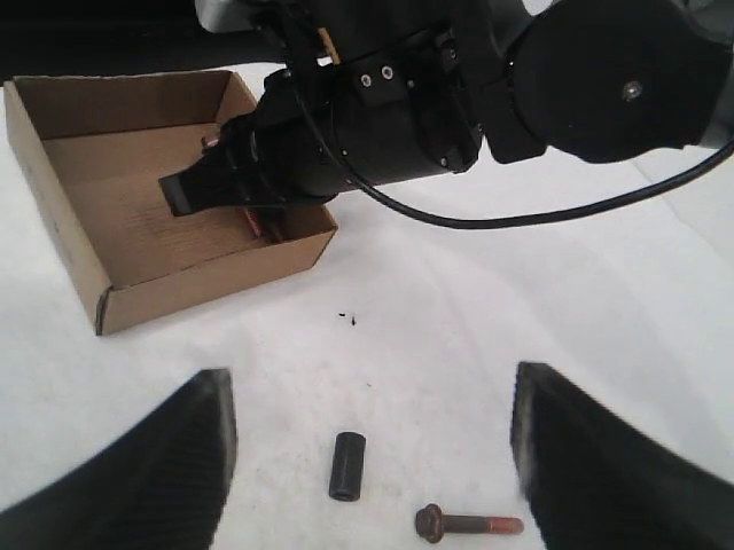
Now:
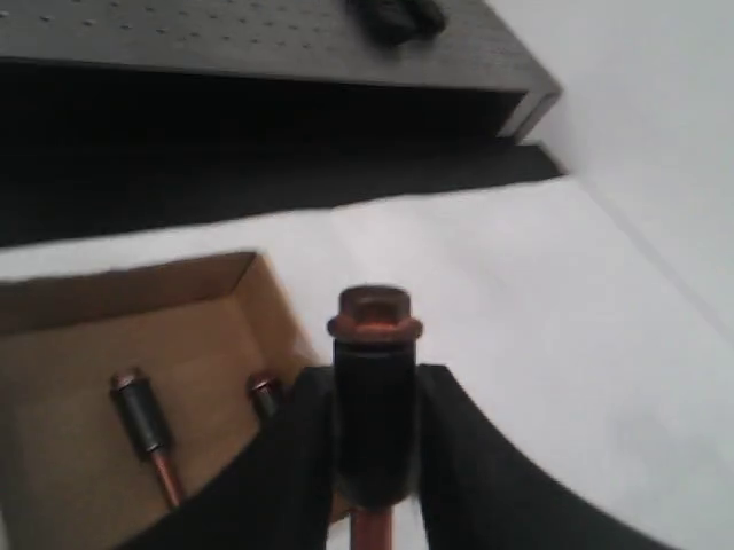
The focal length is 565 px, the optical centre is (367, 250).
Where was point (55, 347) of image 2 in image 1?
[86, 152]
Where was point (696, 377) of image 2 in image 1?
[581, 196]
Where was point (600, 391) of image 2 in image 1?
[502, 201]
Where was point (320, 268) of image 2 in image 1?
hidden
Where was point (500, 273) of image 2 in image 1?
hidden
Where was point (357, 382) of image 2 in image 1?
moved
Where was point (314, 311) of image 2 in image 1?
hidden
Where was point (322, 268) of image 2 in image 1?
hidden
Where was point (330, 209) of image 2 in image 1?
hidden
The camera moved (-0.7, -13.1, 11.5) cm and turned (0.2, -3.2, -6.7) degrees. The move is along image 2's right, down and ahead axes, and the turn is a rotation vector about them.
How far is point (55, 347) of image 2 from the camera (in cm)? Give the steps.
Same point in image 1: (86, 152)
Lens distortion: small
With the camera's turn undone = (86, 152) rotated by (-0.2, 3.2, 6.7) degrees = (137, 127)
Shift in y = 127 − 347 = -220 px
Pixels from centre = 127 − 250 = -123 px
Depth = (focal length × move down − pixels from centre × move ahead) ÷ shift = (565 × (-13.1) − (-123) × 11.5) ÷ (-220) = (-7401.5 − (-1414.5)) ÷ (-220) = -5987 ÷ (-220) = 27.2 cm
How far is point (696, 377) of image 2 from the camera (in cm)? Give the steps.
Same point in image 1: (581, 196)
Lens distortion: small
With the camera's turn undone = (581, 196) rotated by (-0.2, 3.2, 6.7) degrees = (623, 225)
Shift in y = 225 − 377 = -152 px
Pixels from centre = 225 − 250 = -25 px
Depth = (focal length × move down − pixels from centre × move ahead) ÷ shift = (565 × (-13.1) − (-25) × 11.5) ÷ (-152) = (-7401.5 − (-287.5)) ÷ (-152) = -7114 ÷ (-152) = 46.8 cm
